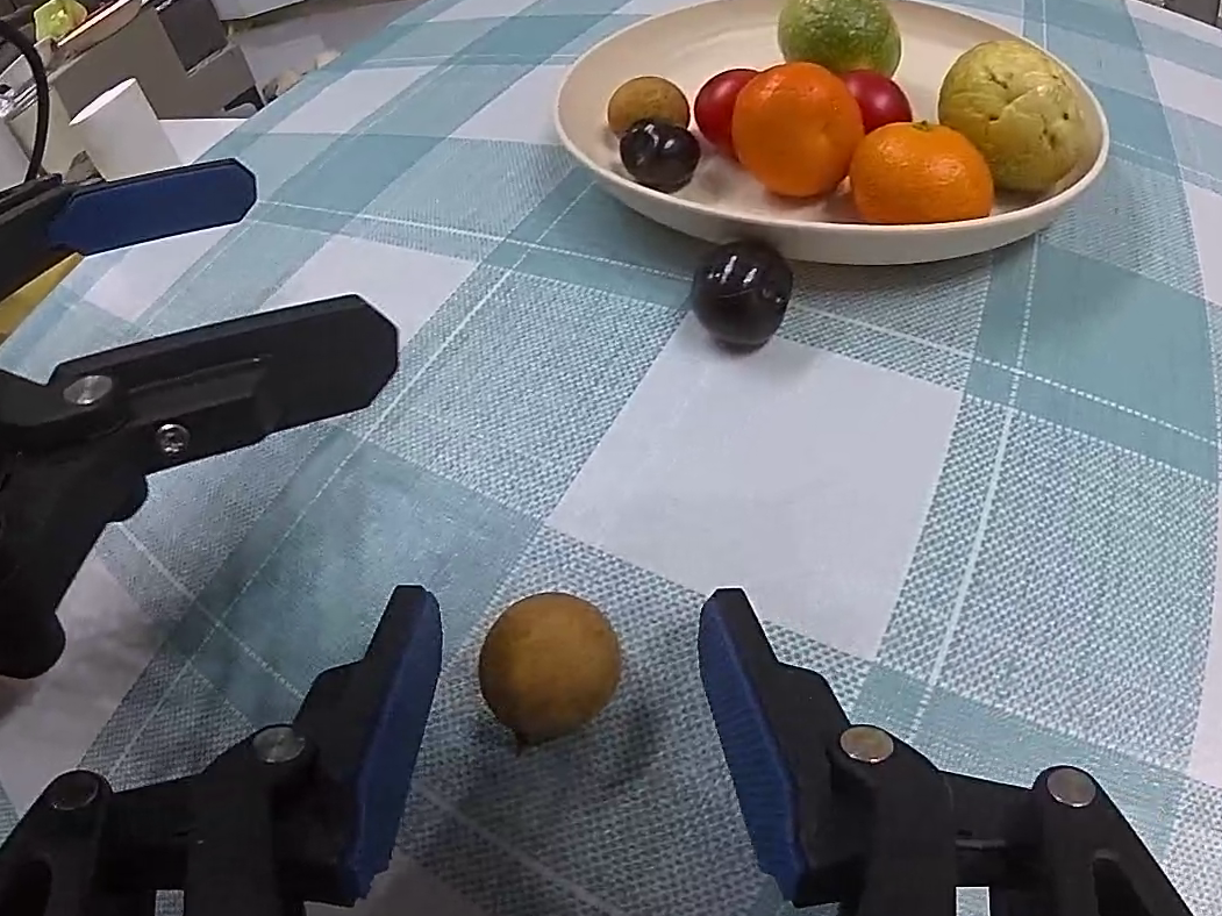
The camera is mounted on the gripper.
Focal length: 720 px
A shout from the camera bounces off each object. Which of the green citrus near 838,28 or the loose longan near 548,664 sends its echo back slower? the green citrus
In the camera image, which way does the gripper travel when it goes straight from the loose longan near 548,664 over to the yellow-green guava near 1016,115: left or right? right
If this image loads line by line from the bottom up, which of the loose longan near 548,664 or the yellow-green guava near 1016,115 appears on screen first? the loose longan
If a card slides sideways across the lens and the loose longan near 548,664 is still visible after the green citrus near 838,28 is hidden, which side did the card come from, right or left? right
